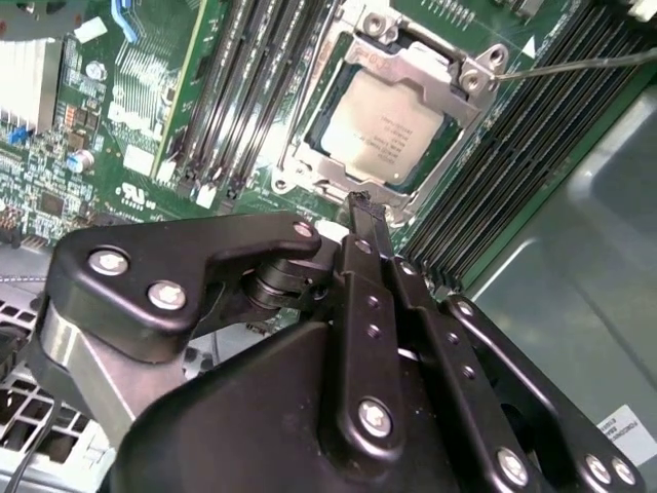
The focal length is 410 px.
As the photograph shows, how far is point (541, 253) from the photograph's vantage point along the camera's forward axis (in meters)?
0.19

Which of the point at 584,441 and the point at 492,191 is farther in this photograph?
the point at 492,191

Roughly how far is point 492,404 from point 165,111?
173 millimetres

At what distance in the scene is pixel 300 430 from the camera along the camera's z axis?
6.3 cm

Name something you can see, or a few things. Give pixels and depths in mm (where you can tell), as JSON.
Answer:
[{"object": "socket", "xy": [305, 184], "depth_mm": 194}, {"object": "silvery cover", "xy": [416, 70], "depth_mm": 162}, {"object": "chip", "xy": [382, 139], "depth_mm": 177}, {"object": "thin wire lever", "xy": [575, 64]}]

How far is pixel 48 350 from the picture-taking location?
7.7cm

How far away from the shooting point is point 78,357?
7.2cm

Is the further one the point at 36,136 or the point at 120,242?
the point at 36,136

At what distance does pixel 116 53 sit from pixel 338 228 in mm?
123

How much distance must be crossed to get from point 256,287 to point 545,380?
0.261 ft

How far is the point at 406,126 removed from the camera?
0.571ft

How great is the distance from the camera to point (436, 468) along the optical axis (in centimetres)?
7.0

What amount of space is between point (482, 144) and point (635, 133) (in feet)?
0.20

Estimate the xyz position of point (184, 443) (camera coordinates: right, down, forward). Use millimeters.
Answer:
(-19, 26, 53)

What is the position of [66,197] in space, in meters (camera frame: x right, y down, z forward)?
(-0.134, -0.023, 0.208)

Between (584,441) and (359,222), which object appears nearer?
(584,441)

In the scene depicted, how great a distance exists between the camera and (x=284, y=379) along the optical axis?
72mm

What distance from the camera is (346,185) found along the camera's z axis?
0.629 ft
